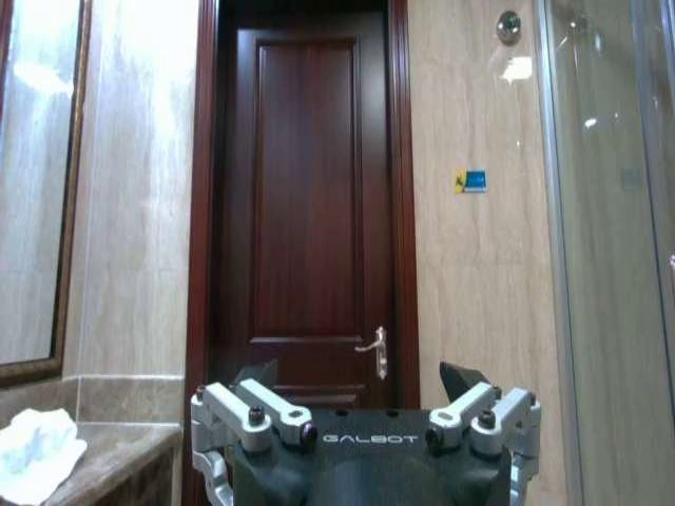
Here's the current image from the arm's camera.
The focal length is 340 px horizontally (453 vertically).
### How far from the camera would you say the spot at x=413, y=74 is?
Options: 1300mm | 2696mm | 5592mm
1300mm

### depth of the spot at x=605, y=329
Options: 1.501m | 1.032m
1.032m

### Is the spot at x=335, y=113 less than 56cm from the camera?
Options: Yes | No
No

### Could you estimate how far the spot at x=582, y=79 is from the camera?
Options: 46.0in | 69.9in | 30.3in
46.0in

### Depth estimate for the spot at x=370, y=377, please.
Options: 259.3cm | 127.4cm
127.4cm

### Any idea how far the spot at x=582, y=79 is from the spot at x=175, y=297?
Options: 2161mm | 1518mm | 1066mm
1518mm

